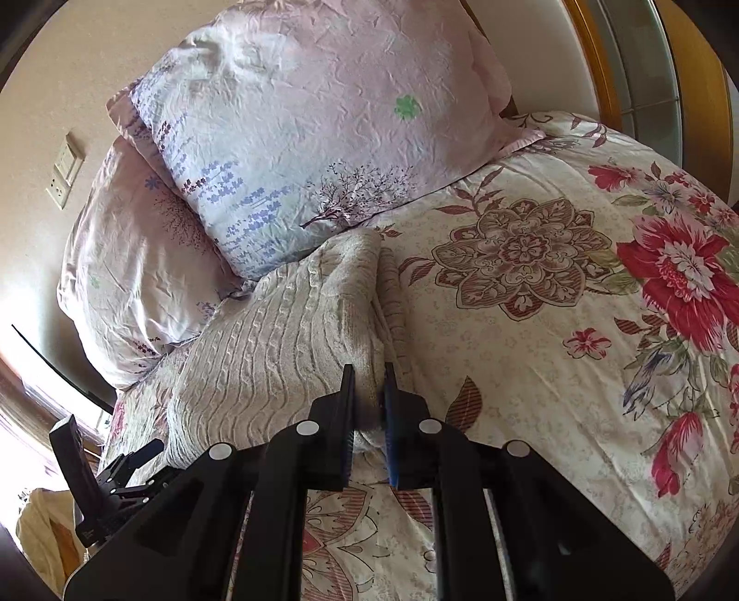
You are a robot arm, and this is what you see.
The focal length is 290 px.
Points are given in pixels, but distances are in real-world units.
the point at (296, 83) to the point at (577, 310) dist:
0.287 m
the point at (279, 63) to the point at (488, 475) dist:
0.322 m
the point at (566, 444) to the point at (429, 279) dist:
0.155 m
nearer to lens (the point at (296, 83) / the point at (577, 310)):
the point at (577, 310)
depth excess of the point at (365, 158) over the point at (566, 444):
0.155 m
